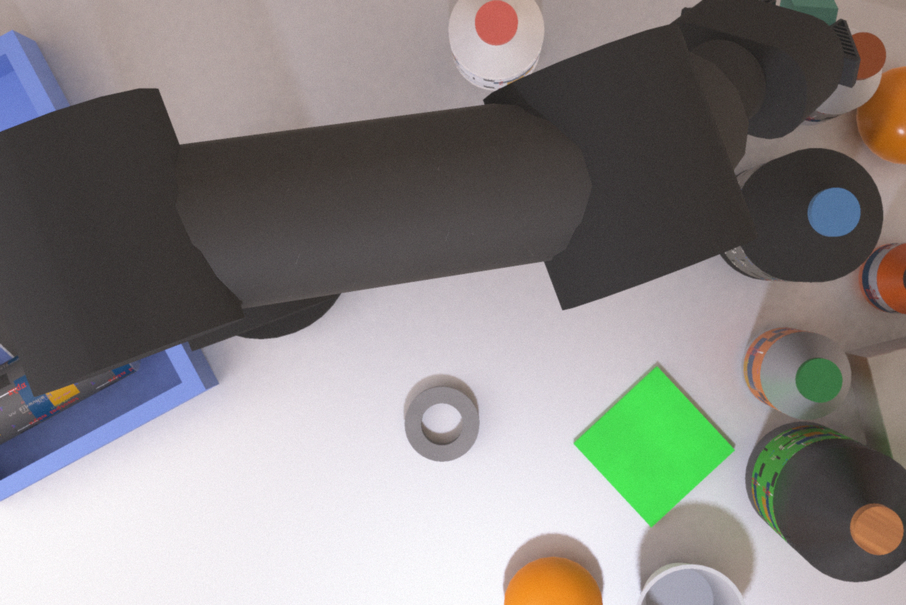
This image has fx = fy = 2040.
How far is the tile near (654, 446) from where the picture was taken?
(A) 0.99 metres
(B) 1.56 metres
B
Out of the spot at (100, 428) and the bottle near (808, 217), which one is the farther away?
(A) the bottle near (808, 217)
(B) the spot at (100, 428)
B
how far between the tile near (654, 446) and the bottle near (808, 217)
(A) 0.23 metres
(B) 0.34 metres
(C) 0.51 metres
B
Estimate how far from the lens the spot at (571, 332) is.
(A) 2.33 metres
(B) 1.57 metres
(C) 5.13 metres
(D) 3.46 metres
B
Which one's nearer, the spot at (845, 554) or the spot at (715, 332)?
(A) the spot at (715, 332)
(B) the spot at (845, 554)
B
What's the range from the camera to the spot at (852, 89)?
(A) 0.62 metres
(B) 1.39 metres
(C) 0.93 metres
B
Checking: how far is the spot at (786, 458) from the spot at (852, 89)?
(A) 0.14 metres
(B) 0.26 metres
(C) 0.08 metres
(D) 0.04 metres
B
